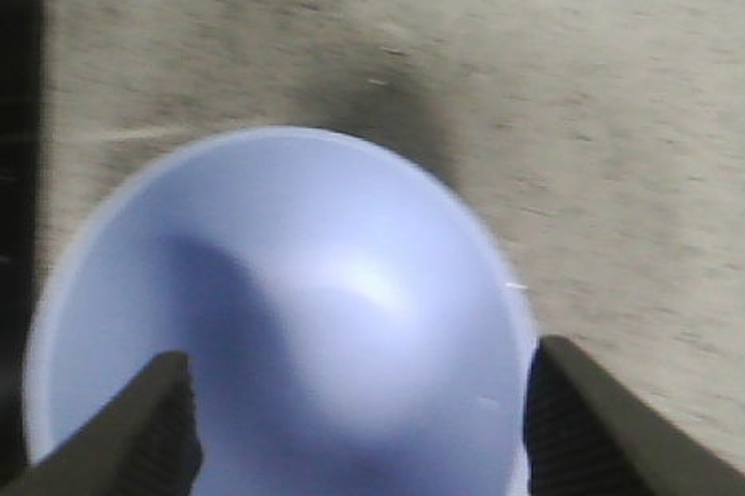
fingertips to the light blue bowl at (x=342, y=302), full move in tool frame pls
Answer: Left by 0.3 in / down by 2.8 in / forward by 6.3 in
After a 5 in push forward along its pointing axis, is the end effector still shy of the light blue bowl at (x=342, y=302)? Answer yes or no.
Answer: Yes
